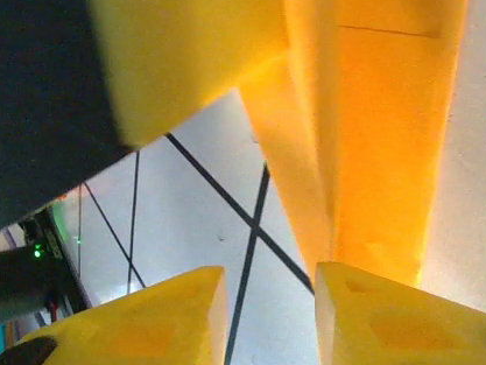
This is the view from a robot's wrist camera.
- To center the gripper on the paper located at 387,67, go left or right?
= right
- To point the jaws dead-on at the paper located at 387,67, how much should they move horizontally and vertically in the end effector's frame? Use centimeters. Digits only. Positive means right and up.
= (2.7, 3.7)
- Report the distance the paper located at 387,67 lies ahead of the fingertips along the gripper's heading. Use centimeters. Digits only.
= 2.9
